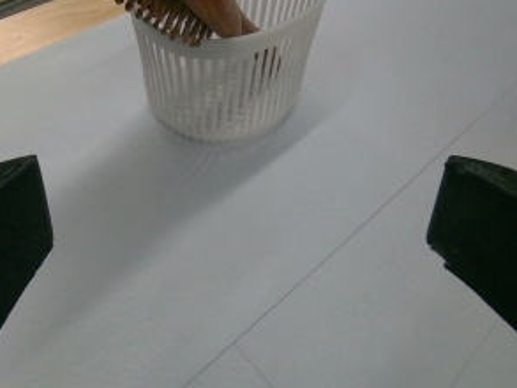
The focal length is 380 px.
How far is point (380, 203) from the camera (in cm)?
26.7
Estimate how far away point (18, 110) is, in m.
0.300
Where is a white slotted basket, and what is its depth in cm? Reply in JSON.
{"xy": [224, 85], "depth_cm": 23.6}
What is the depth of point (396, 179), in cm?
27.9
